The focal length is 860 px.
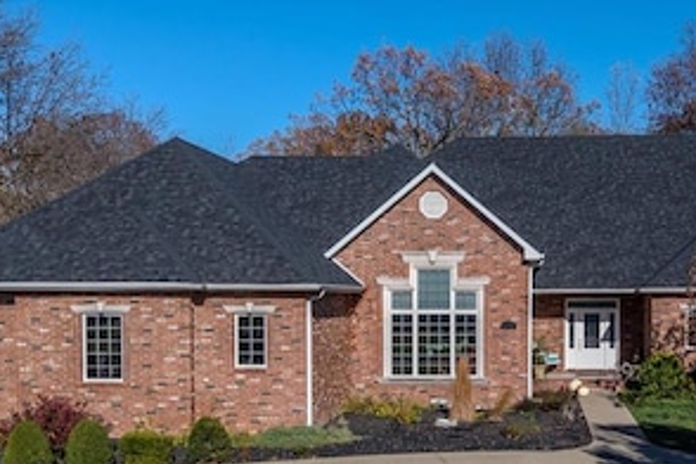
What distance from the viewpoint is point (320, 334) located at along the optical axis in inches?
755

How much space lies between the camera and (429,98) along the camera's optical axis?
4927cm

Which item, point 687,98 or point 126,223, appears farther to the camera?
point 687,98

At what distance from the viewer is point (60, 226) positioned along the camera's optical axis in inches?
829

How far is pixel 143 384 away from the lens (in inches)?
733

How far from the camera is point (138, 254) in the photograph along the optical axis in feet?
63.8

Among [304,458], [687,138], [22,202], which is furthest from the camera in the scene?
[22,202]

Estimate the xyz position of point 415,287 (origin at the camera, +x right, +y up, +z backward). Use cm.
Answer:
(172, -140, -2149)

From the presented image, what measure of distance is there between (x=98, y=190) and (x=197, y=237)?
3.69 m

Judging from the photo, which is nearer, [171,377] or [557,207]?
[171,377]

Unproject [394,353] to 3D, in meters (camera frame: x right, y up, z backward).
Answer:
(1.18, -3.08, -21.57)

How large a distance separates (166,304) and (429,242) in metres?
6.55

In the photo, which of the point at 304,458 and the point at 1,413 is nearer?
the point at 304,458

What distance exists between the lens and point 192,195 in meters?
21.8

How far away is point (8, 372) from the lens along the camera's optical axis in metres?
19.5

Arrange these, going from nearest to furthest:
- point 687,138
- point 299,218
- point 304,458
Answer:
point 304,458
point 299,218
point 687,138

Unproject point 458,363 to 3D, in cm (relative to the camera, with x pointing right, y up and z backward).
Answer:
(269, -319, -2056)

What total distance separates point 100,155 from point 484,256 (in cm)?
3586

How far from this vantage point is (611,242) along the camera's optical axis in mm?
25237

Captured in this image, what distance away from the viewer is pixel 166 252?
19.4 metres

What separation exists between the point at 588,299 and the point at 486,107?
26.3 meters

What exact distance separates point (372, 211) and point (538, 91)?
103 feet

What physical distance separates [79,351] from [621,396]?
13.4 m
